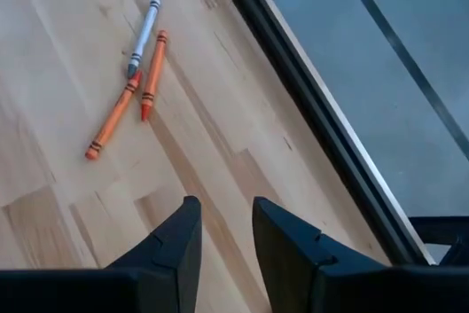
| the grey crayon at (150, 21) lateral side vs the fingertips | left |
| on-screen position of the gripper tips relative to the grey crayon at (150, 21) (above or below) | below |
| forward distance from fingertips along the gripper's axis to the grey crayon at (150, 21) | 20.9 cm |
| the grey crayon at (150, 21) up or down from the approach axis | up |
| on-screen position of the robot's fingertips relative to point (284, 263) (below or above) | above |
